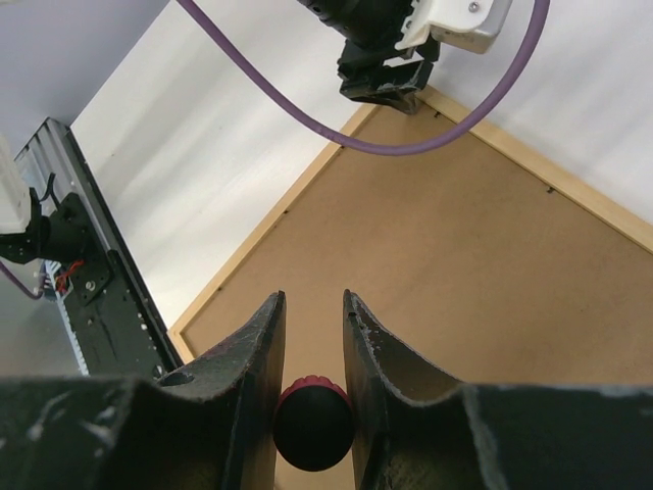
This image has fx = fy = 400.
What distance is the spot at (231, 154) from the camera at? The depth is 526 mm.
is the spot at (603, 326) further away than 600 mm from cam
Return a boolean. false
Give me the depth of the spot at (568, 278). Looks like 324 mm.
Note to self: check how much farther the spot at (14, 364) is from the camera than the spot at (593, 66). By about 268 mm.
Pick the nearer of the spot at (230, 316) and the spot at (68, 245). The spot at (230, 316) is closest.
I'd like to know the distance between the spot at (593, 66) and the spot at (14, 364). approx 851 mm
